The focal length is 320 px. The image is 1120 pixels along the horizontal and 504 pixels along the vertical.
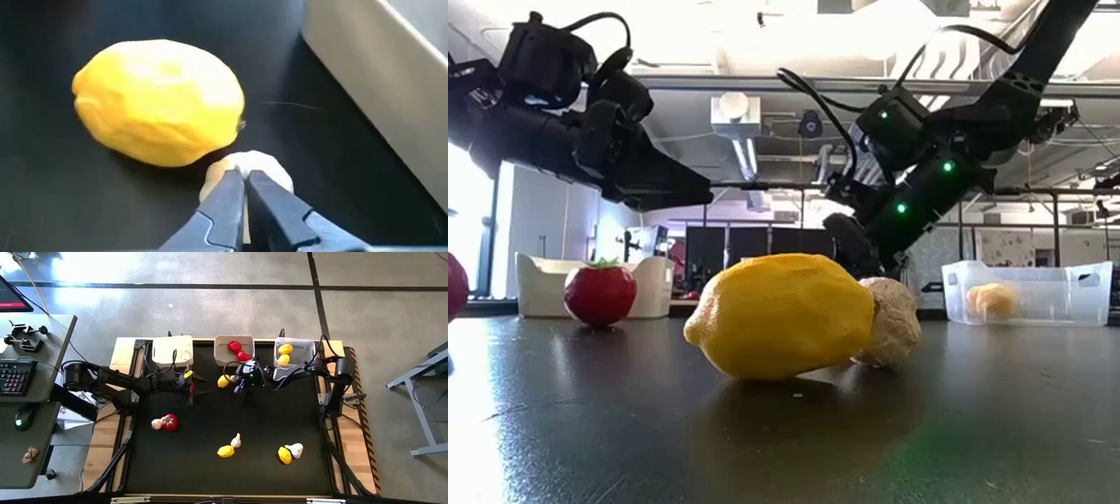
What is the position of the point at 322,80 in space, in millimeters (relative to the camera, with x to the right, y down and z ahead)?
(53, -24, 172)

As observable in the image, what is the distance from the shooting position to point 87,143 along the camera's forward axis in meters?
0.149

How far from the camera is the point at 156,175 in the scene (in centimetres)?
14.2

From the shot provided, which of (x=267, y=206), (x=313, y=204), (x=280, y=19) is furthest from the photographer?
(x=280, y=19)

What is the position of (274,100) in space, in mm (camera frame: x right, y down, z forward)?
(26, -13, 164)

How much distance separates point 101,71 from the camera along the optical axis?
0.384ft

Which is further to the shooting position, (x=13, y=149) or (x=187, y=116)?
(x=13, y=149)

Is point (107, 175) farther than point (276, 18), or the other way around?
point (276, 18)

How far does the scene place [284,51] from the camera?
181mm

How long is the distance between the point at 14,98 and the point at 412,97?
0.598ft

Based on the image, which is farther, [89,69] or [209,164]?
[209,164]

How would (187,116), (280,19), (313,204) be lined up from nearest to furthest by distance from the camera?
(187,116) < (313,204) < (280,19)

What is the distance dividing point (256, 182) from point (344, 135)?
0.266 feet

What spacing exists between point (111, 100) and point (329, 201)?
0.325ft

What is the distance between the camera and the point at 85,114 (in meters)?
0.120

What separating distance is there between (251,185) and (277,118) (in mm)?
74

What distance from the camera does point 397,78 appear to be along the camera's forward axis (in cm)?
12.7

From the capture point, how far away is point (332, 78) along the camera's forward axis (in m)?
0.173

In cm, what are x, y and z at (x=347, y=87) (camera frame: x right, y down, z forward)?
(6.3, -1.9, 16.4)

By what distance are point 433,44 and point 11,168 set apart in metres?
0.226

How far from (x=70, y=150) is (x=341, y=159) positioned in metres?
0.126

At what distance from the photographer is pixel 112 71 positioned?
0.116m

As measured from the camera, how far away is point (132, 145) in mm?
117
